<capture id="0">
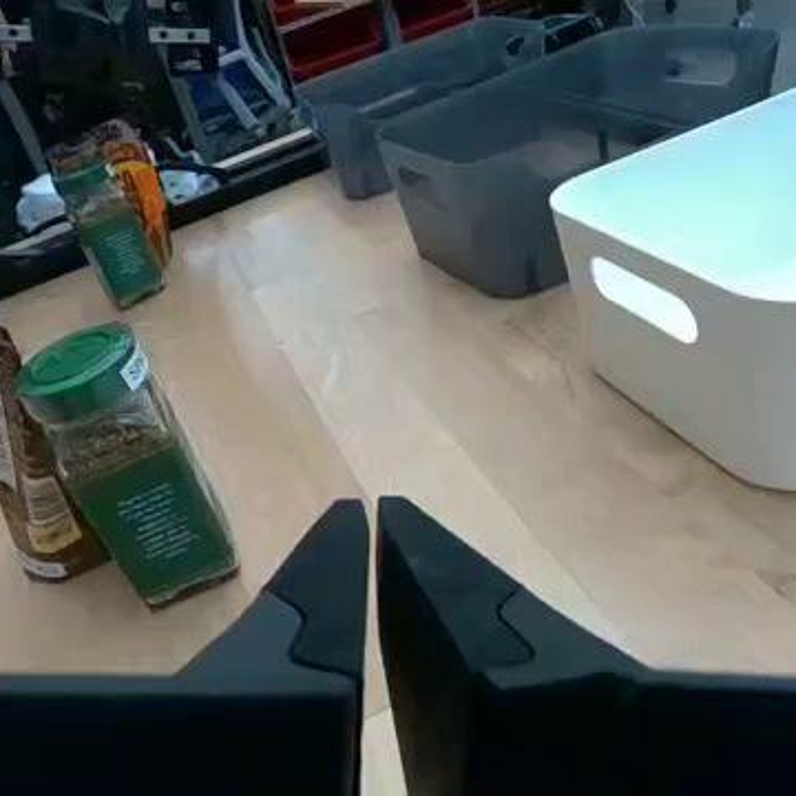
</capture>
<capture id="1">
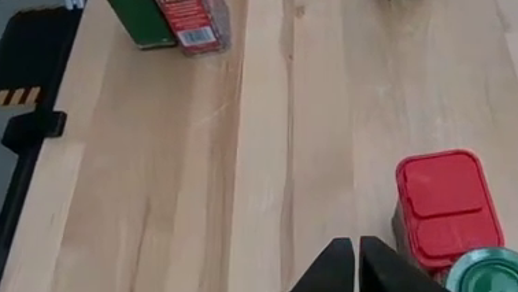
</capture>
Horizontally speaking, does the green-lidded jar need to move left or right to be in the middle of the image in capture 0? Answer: right
